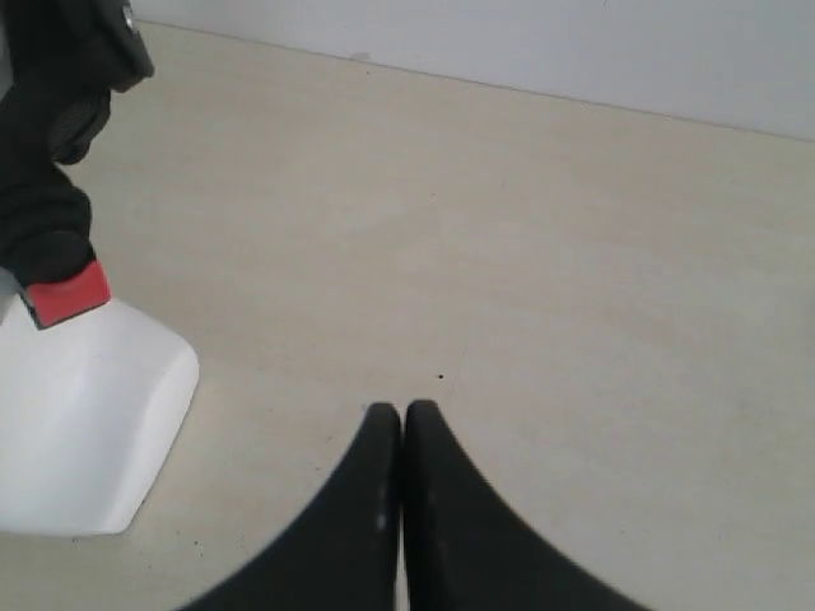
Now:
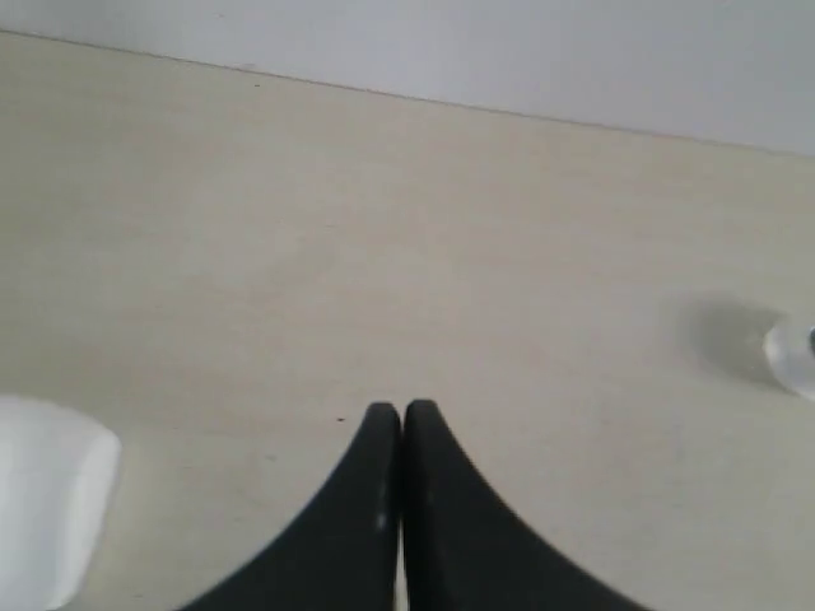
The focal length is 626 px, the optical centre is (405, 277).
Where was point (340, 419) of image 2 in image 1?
[439, 376]
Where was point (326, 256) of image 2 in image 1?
[424, 221]
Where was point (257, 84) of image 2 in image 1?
[363, 72]
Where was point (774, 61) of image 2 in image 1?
out of view
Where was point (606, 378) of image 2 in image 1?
[732, 364]
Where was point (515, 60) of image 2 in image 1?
[627, 53]
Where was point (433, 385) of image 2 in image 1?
[538, 349]
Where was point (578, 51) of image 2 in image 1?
[695, 43]
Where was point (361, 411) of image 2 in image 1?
[458, 370]
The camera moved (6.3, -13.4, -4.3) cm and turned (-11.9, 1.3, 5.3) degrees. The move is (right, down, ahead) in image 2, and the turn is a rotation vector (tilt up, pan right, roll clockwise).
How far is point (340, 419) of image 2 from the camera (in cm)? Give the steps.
Same point in image 1: (439, 376)
Lens distortion: small
Without the rotation = (439, 376) rotated by (11.9, -1.3, -5.3) degrees = (427, 242)
Shift in y = 242 - 419 = -177 px
Pixels from centre = 242 - 277 = -35 px
Depth = (focal length * move down - pixels from centre * move ahead) / shift = (626 * (-13.4) - (-35) * (-4.3)) / (-177) = (-8388.4 - 150.5) / (-177) = -8538.9 / (-177) = 48.2 cm
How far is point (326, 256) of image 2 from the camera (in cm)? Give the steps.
Same point in image 1: (424, 221)
Lens distortion: small
Without the rotation = (424, 221) rotated by (11.9, -1.3, -5.3) degrees = (399, 85)
Shift in y = 85 - 256 = -171 px
Pixels from centre = 85 - 277 = -192 px
Depth = (focal length * move down - pixels from centre * move ahead) / shift = (626 * (-13.4) - (-192) * (-4.3)) / (-171) = (-8388.4 - 825.6) / (-171) = -9214 / (-171) = 53.9 cm
